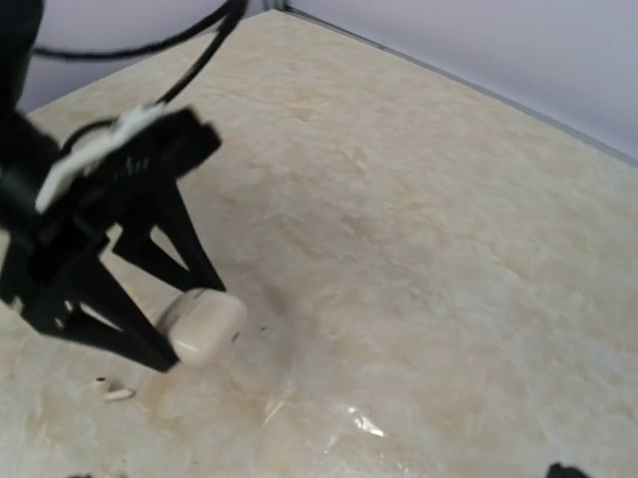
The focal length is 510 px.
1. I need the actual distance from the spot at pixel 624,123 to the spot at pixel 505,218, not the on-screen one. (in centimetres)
Around 21.1 cm, point to point.
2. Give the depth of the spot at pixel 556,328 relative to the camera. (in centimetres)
The camera is 36.4 cm from the spot at pixel 556,328.
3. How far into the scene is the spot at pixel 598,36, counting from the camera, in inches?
Estimated at 18.9 in.
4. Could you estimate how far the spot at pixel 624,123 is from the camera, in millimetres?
About 507 mm.
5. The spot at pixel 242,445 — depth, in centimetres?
32.3 cm from the camera.
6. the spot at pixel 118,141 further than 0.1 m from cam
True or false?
true
